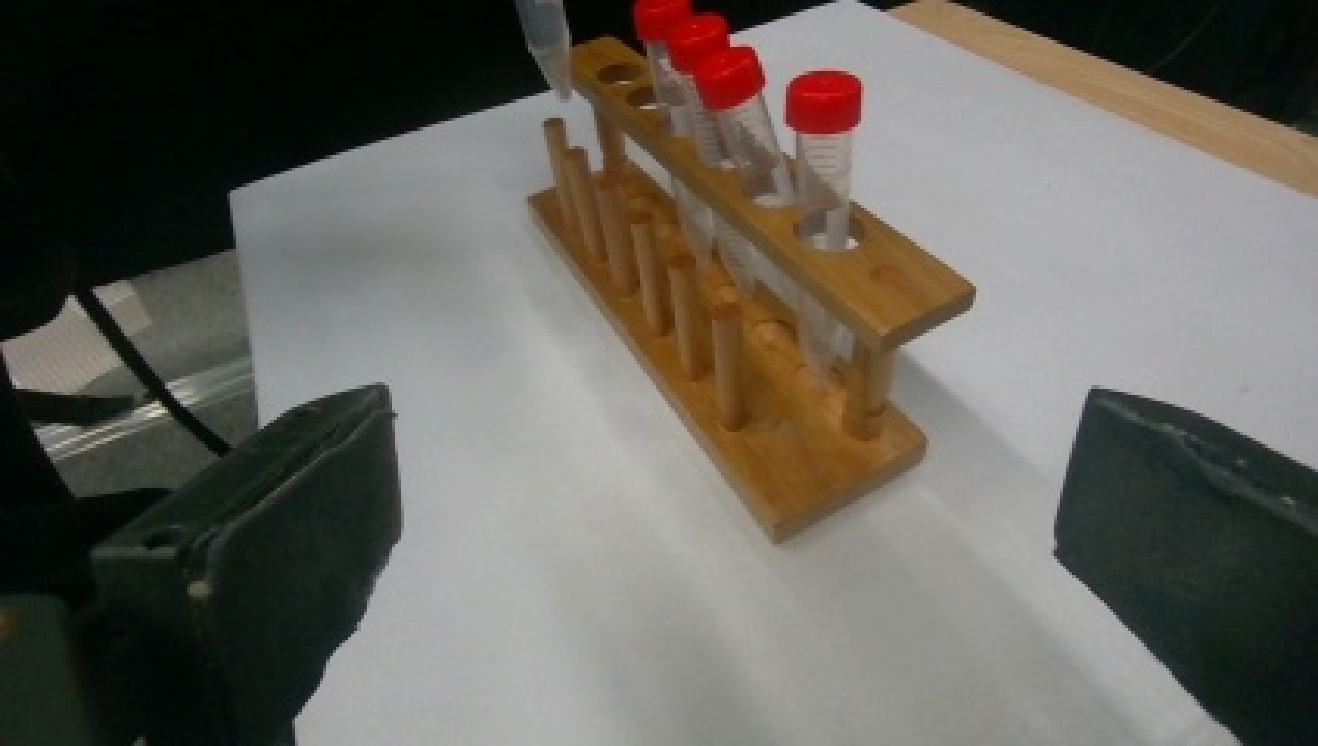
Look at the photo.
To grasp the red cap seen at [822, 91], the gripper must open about 19 mm.
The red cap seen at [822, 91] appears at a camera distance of 184 mm.
